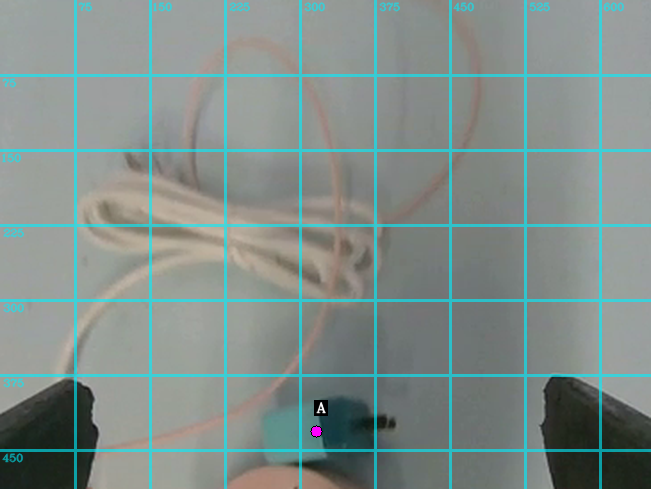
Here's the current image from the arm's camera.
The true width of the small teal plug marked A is 3.0 centimeters.
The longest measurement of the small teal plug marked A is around 6.5 centimeters.
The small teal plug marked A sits 36.0 centimeters from the camera.
